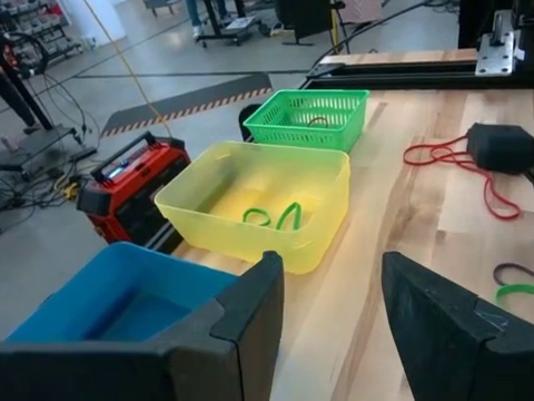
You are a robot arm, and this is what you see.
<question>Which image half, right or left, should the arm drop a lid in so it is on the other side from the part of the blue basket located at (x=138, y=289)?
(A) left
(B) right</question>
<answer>B</answer>
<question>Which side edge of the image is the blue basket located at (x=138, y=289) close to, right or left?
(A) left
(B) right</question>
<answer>A</answer>
